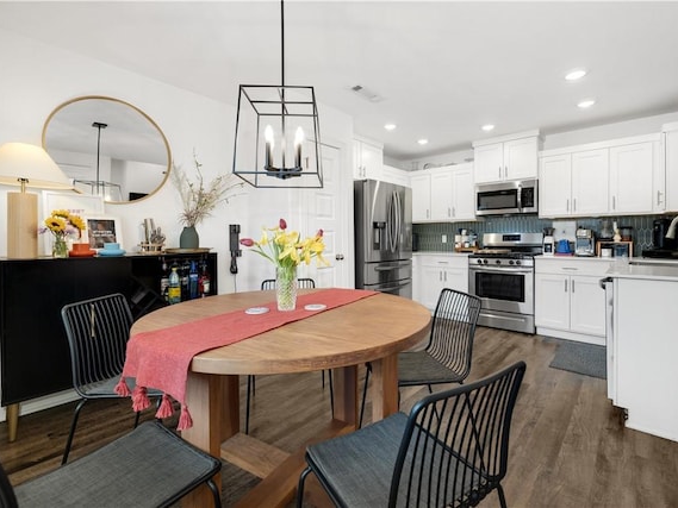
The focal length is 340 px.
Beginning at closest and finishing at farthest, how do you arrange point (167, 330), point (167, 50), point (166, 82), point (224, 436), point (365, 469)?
point (365, 469) → point (167, 330) → point (224, 436) → point (167, 50) → point (166, 82)

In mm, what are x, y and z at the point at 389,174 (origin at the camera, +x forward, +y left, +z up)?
(5070, -762, 1199)

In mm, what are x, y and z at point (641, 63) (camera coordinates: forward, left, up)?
(2606, -2429, 1528)

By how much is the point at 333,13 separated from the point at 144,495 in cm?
247

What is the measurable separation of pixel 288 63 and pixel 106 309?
2142mm

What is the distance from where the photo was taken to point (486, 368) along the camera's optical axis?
9.90 ft

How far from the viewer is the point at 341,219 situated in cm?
391

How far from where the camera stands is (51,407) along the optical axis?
2.49m

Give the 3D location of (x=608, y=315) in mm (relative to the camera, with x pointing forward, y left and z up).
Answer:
(2292, -1892, -435)

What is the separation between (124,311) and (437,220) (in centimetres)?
432

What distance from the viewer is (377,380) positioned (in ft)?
4.75

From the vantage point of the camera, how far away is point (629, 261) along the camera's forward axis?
3.23 m

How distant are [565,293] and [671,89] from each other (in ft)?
7.18

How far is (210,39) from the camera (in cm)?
241

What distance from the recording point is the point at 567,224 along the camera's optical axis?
4.25 meters

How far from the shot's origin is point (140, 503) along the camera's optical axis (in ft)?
2.97

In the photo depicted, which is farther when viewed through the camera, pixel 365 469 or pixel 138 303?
pixel 138 303

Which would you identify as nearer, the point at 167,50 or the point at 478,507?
the point at 478,507

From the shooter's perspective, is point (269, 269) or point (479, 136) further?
point (479, 136)

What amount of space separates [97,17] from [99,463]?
8.20 feet

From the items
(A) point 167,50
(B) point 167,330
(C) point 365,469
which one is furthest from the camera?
(A) point 167,50

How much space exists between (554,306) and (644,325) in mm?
1973

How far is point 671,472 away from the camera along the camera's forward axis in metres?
1.60
